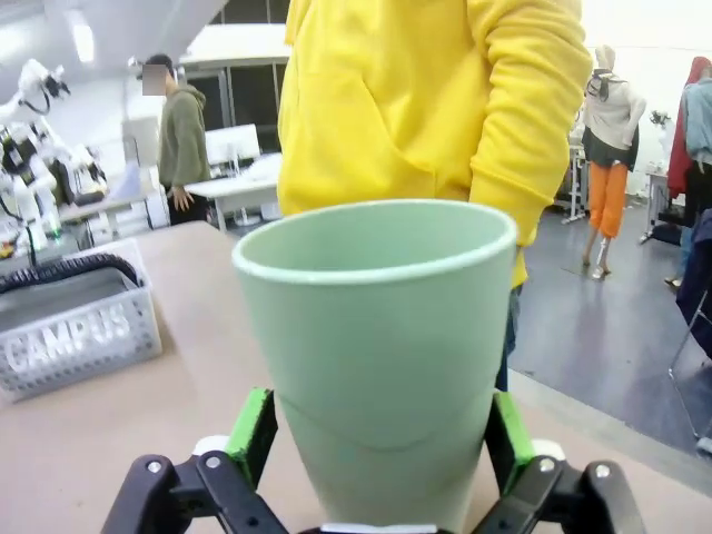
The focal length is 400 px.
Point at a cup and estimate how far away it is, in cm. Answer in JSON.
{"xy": [376, 300], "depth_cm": 9.0}
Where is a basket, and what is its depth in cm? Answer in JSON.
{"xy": [75, 328], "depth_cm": 32.0}
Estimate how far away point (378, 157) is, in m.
0.417
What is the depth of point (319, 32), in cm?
42.0
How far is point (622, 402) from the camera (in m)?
1.237
